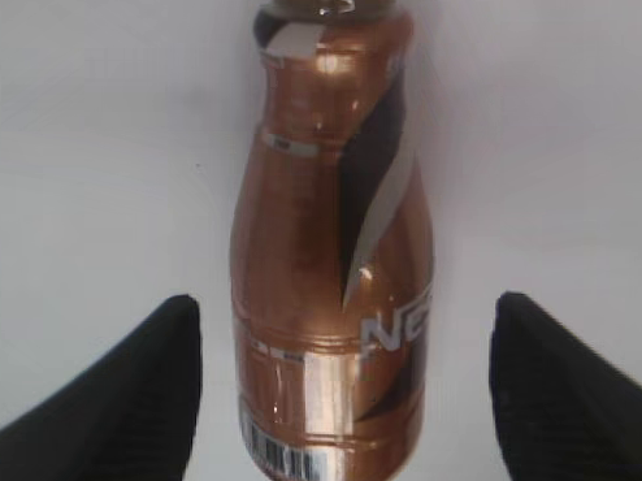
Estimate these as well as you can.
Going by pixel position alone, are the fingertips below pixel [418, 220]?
yes
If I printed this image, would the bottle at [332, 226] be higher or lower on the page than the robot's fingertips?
higher
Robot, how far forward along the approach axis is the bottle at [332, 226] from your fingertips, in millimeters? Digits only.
33
